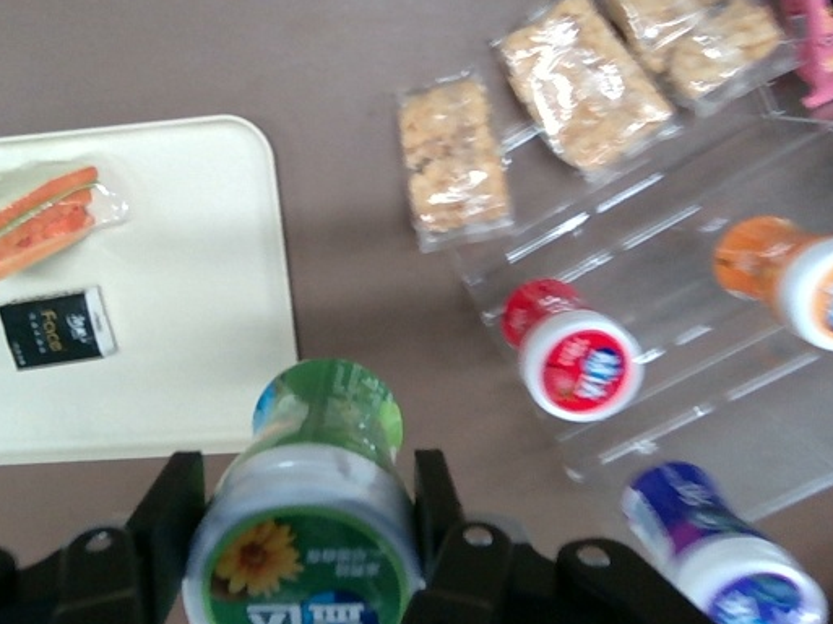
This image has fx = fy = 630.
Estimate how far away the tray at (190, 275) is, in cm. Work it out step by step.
Actual size ≈ 27.2 cm
Edges: (41, 133), (73, 459)
Apparent size = √((73 - 41)² + (459 - 133)²) = 328 px
Depth = focal length · actual size / apparent size = 630 · 27.2 / 328 = 52.2 cm
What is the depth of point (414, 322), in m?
0.487
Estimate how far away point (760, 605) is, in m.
0.263
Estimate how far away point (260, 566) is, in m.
0.134
